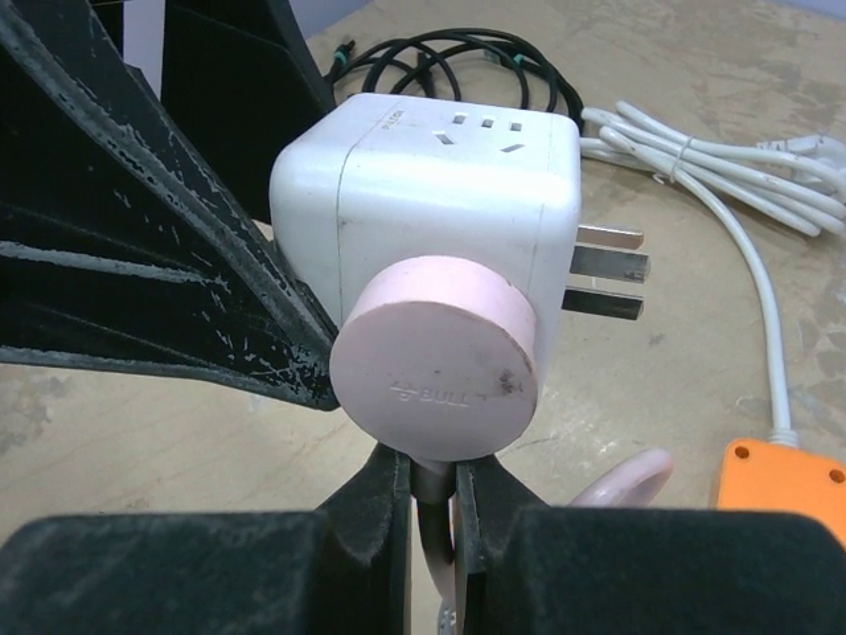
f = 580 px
> From the camera's view, which way should the orange socket be slid if it is meant to get closer to the pink round plug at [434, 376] sideways: left or right?
left
> If I push the orange socket from its right side, will it move away from the centre or toward the centre of the photo?
toward the centre
> Viewed upside down, would the orange socket look higher in the photo than the white cube adapter?
yes
> Measuring distance in pixels from the image's bottom edge, which of the pink round plug or the orange socket is closer?
the orange socket
> If the white cube adapter and the orange socket swapped places, would the white cube adapter look bigger to the camera afterward?
no
